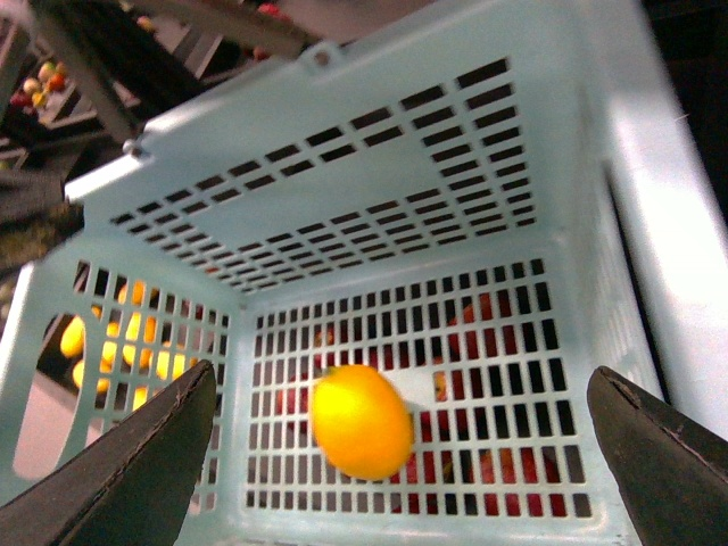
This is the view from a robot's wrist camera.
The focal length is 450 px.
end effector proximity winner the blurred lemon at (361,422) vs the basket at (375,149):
The basket.
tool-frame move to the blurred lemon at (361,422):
0.011 m left; 0.175 m down; 0.147 m forward.
